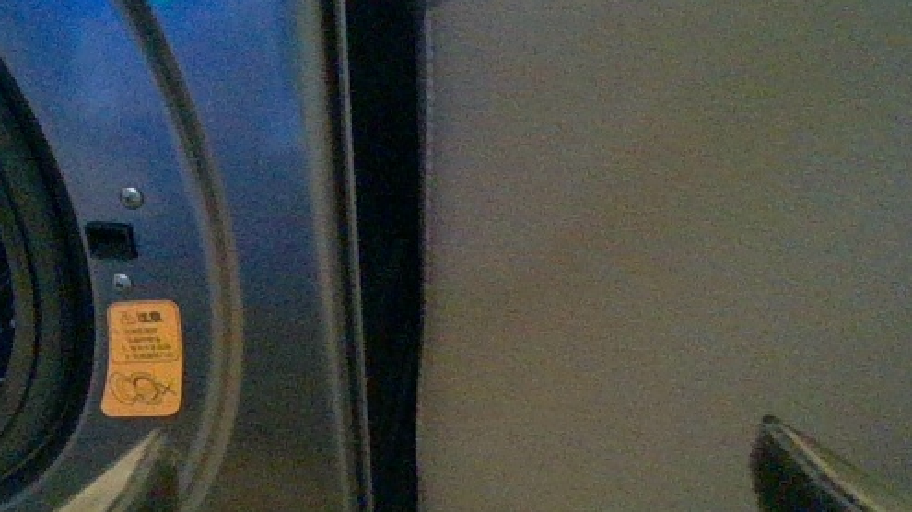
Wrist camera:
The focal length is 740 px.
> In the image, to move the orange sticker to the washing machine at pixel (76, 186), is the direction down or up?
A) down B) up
B)
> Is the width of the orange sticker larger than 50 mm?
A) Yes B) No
B)
